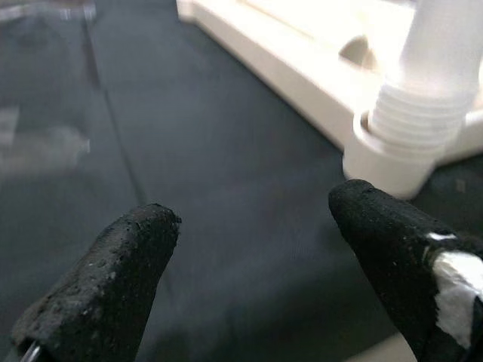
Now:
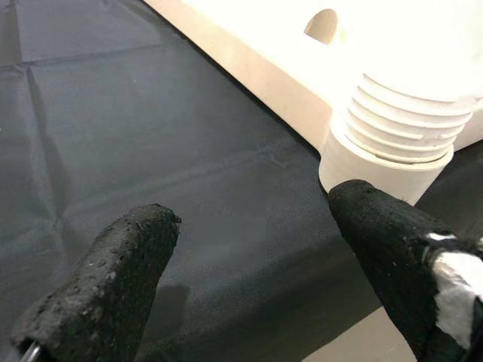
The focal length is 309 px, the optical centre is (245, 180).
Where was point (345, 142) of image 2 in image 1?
moved
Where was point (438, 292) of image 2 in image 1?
on the gripper
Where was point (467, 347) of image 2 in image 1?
on the gripper
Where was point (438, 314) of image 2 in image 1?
on the gripper
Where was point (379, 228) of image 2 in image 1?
on the gripper
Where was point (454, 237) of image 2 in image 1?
on the gripper
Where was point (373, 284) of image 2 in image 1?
on the gripper
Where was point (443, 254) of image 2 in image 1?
on the gripper
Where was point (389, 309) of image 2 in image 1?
on the gripper
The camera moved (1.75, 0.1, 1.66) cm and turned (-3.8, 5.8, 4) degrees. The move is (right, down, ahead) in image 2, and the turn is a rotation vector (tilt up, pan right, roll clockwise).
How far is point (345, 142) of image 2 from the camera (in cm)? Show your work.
Match in image 1: it moved, so can't triangulate
Estimated depth ≈ 14.6 cm
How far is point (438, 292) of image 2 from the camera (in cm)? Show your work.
Match in image 1: it moves with the camera, so can't triangulate
Estimated depth ≈ 6.0 cm
